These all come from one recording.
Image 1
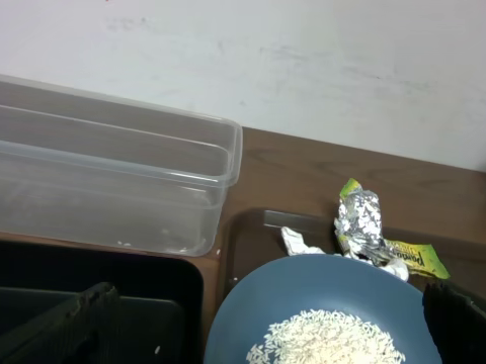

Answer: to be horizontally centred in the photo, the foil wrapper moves left.
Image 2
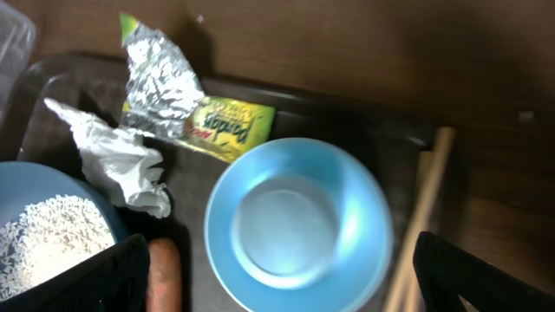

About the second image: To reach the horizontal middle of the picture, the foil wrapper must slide right.
